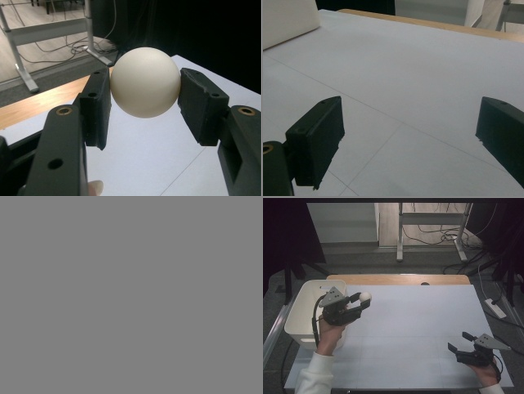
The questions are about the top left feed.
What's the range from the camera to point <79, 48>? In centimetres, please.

222.4 centimetres

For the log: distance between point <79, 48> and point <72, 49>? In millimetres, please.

89 millimetres

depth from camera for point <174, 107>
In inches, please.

17.9 inches

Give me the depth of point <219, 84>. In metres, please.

0.557 metres

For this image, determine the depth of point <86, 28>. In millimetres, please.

1980 millimetres

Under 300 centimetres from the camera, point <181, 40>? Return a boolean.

True

